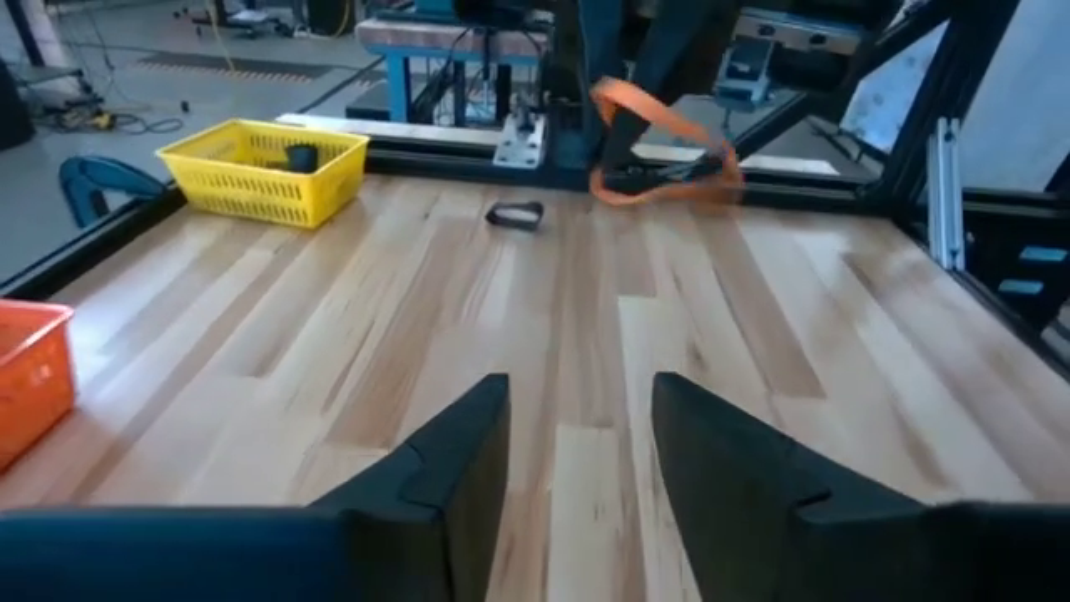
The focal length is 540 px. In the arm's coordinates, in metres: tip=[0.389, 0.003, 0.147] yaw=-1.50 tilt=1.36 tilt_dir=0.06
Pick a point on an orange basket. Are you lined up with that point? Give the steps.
Orange basket: pixel (35, 357)
Going straight down, the gripper lands: below the image
Offset right in the image ≈ -0.256 m
Offset up in the image ≈ 0.126 m
Image right, in the arm's axes = (cos(yaw), sin(yaw)) = (cos(-1.50), sin(-1.50)) = (0.071, -0.997)
Image up, in the arm's axes = (-sin(yaw), cos(yaw)) = (0.997, 0.071)
Move = offset right * image right + offset up * image up = -0.256 * (0.071, -0.997) + 0.126 * (0.997, 0.071) = (0.107, 0.264) m
New position = tip + move = (0.389, 0.003) + (0.107, 0.264) = (0.496, 0.267) m
Distance to move = sqrt(0.107^2 + 0.264^2) = 0.285 m
Lined up (within 0.02 m)? 0.285 >= 0.02, so no
